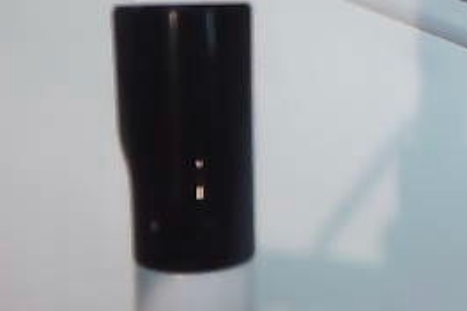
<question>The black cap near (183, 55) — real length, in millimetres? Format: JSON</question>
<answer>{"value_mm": 29}</answer>
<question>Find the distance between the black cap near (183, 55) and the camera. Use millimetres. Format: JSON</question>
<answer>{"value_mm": 88}</answer>
